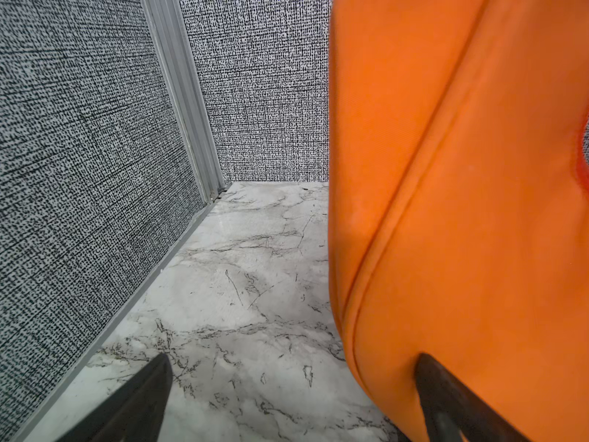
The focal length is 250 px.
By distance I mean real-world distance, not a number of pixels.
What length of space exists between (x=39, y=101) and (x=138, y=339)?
24.4cm

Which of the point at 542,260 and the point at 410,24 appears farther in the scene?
the point at 542,260

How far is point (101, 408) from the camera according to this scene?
0.210ft

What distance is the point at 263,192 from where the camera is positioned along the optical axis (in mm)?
454

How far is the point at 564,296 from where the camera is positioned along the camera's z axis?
11.2 centimetres

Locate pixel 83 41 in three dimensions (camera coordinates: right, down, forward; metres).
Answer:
(-0.246, -0.196, 0.284)

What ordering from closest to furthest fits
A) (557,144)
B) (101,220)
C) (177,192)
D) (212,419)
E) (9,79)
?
(557,144)
(212,419)
(9,79)
(101,220)
(177,192)

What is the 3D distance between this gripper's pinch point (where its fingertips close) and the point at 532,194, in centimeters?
11.0

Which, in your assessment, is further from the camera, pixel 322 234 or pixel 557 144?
pixel 322 234

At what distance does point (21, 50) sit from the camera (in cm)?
23.0

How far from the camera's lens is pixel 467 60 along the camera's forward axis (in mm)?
71

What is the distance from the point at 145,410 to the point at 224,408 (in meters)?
0.130

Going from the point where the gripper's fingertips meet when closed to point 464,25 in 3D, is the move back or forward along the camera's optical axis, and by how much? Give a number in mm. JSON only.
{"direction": "back", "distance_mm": 26}

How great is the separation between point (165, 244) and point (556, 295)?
1.500 ft

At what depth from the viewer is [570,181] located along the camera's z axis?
0.329 ft

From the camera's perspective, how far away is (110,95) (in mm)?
319

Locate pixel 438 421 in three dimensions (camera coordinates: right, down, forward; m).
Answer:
(0.046, 0.061, 0.080)

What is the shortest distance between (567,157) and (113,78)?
0.438 meters

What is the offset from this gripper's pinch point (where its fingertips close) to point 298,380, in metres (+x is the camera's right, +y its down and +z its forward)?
(0.006, 0.068, 0.102)

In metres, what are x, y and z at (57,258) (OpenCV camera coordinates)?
(-0.255, 0.038, 0.258)

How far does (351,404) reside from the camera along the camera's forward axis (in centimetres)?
18.1

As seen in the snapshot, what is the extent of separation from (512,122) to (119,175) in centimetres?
40.0

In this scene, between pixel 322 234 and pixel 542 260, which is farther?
pixel 322 234

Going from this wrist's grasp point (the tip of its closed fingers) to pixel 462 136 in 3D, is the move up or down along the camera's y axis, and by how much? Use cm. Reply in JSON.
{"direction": "up", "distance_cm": 7.6}

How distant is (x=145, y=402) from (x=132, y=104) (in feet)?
1.294

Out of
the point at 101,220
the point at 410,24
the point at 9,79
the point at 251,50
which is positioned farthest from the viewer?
the point at 251,50

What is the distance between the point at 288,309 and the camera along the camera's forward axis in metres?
0.248
